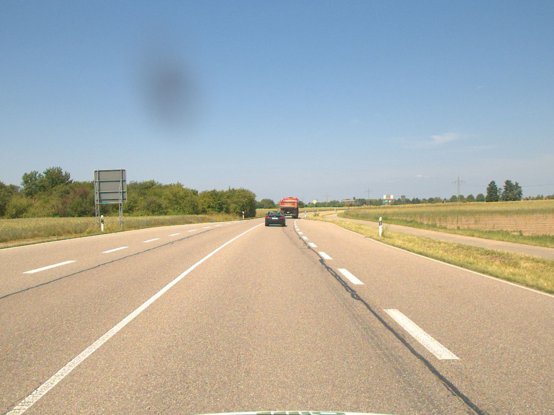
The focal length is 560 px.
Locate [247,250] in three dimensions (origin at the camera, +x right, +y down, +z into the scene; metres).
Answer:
(-1.13, 1.53, 21.00)

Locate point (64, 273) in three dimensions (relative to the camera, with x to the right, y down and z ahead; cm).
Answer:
(-495, 147, 1301)

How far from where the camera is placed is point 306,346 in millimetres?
6277

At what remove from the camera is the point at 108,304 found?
29.2 ft

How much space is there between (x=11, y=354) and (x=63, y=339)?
0.75 metres

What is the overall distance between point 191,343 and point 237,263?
946 cm

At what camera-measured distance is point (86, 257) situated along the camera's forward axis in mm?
17031

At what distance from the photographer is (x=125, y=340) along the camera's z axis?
6474 mm

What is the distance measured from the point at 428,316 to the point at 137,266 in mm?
8612

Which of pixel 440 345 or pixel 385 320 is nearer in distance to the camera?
pixel 440 345

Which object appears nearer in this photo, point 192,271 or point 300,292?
point 300,292

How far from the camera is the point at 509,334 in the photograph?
23.4 ft

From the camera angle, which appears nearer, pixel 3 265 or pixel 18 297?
pixel 18 297

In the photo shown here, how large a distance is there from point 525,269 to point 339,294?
8.12 meters

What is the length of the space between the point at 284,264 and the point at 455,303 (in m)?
6.66

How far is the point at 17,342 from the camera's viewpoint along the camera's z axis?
6.30 meters

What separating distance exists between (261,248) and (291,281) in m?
10.1

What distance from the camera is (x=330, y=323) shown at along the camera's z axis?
7619mm

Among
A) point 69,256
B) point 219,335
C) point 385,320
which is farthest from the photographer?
point 69,256

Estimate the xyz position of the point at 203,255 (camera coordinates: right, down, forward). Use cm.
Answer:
(-241, 150, 1821)

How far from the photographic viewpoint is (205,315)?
8016 millimetres

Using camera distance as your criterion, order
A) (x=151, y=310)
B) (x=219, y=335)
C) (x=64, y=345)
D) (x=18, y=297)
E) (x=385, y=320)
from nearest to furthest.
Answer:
(x=64, y=345) → (x=219, y=335) → (x=385, y=320) → (x=151, y=310) → (x=18, y=297)

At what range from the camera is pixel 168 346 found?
6.24m
